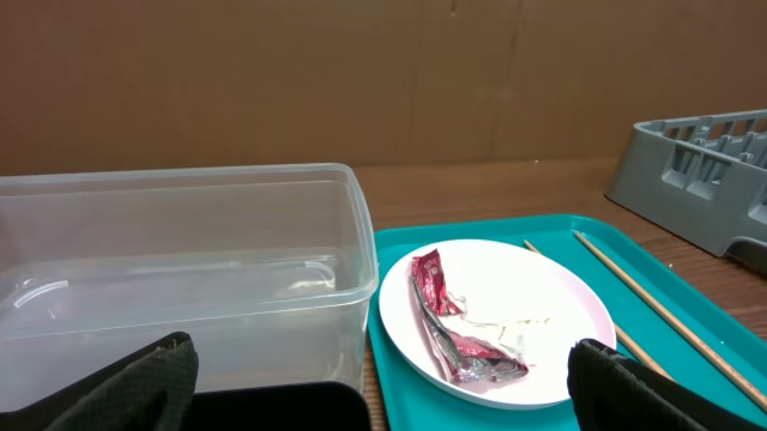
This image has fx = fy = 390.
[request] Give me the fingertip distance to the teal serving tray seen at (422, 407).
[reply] Distance is 19.5 cm.
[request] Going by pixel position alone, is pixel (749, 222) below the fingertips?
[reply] No.
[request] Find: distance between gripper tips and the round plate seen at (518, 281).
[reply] roughly 30.4 cm
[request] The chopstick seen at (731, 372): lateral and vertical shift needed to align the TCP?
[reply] The offset is 25.9 cm right and 15.8 cm down.
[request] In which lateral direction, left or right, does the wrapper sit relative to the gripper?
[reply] Pretty sure it's right.
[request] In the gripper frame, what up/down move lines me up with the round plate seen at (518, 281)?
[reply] The TCP, moving up or down in the gripper's own frame to center on the round plate seen at (518, 281), needs to go 14.5 cm down.
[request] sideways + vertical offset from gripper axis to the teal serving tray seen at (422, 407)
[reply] The alignment correction needed for the teal serving tray seen at (422, 407) in the gripper's own frame is 2.7 cm right and 16.0 cm down.
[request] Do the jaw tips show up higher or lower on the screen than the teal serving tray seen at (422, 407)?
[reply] The jaw tips are higher in the photo.
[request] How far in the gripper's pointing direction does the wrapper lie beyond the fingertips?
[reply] I'd say 12.1 cm.
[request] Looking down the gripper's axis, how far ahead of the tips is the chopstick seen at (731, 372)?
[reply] 13.6 cm more.
